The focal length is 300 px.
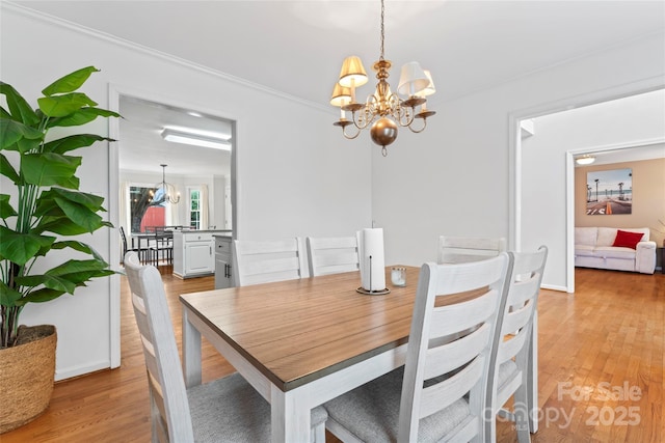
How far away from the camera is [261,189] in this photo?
10.1 ft

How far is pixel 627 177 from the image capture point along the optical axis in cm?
636

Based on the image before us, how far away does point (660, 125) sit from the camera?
12.8 feet

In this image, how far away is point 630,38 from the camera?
89.0 inches

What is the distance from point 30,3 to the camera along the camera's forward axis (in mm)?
1892

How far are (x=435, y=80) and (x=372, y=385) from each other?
282 cm

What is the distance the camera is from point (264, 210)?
3117 mm

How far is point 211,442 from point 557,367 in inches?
94.3

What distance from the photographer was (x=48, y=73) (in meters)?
2.04

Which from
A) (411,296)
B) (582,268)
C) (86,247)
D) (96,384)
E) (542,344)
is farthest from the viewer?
(582,268)

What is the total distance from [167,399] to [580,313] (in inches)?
163

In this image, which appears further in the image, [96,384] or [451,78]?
[451,78]

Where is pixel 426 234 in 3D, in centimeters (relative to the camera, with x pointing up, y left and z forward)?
(-16, -112, 360)

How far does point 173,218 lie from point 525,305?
941cm

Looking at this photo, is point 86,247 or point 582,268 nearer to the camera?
point 86,247

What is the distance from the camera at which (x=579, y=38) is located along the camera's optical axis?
2268 mm

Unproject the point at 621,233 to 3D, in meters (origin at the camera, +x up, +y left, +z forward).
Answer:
(-0.25, -5.82, 6.09)

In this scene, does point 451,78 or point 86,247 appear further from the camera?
point 451,78

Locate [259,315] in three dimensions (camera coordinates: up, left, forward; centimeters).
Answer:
(-35, 27, 112)

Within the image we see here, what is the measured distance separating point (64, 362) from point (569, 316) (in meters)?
4.55

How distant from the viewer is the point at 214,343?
1060mm

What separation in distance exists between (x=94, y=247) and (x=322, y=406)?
207 cm

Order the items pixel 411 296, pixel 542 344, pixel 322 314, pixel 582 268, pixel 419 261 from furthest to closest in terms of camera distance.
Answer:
pixel 582 268
pixel 419 261
pixel 542 344
pixel 411 296
pixel 322 314
